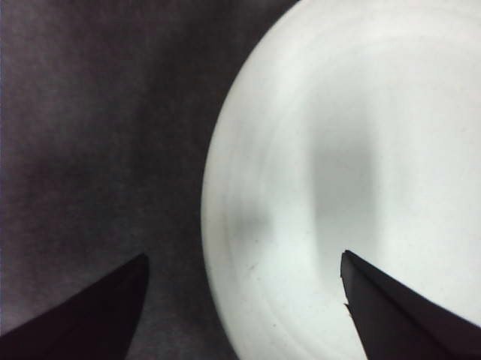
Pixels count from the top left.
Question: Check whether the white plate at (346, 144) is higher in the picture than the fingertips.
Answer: Yes.

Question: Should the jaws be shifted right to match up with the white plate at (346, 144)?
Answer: Yes.

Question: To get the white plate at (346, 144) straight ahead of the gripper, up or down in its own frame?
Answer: Up.

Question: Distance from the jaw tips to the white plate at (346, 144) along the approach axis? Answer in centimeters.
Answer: 4.3 centimeters.

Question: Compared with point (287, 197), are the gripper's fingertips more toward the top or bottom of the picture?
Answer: Bottom.

